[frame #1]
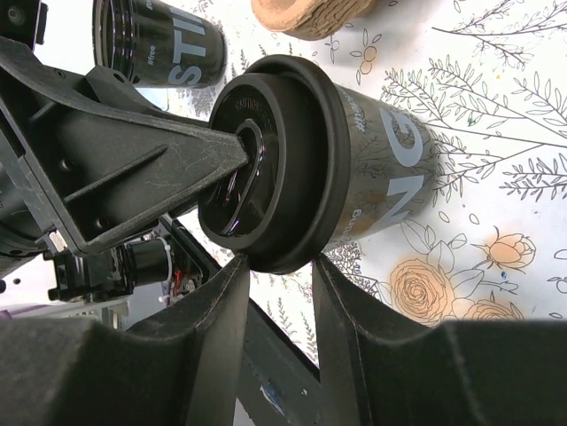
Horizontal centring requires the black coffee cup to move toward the right.
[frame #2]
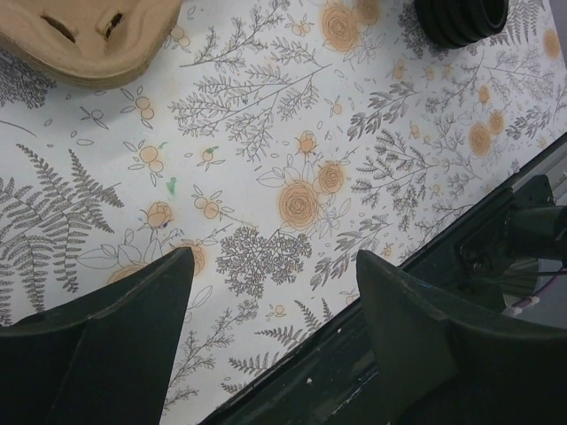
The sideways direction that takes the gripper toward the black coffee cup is right.
